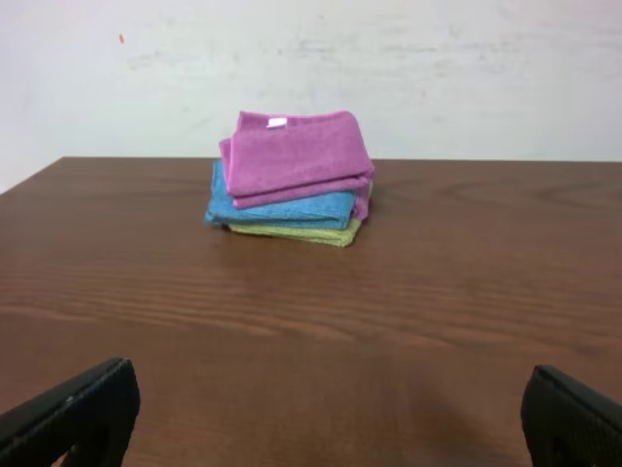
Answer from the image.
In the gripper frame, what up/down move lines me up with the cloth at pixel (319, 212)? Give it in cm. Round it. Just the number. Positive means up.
-9
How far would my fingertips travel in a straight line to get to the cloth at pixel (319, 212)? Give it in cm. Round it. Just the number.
32
